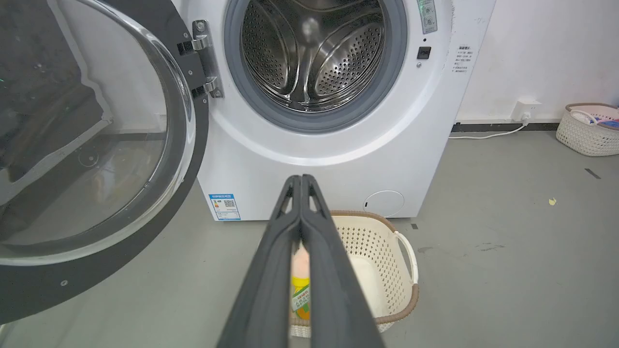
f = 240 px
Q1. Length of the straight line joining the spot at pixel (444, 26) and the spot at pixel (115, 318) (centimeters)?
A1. Estimated: 92.4 centimeters.

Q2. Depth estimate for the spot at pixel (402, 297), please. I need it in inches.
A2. Somewhere near 17.5 inches.

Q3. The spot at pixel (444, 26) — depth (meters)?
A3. About 0.402 meters from the camera.

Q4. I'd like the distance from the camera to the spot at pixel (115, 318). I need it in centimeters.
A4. Estimated at 53.1 centimeters.

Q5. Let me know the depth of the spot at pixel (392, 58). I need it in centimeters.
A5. About 44.5 centimeters from the camera.

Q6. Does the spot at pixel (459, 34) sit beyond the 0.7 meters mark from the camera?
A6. No

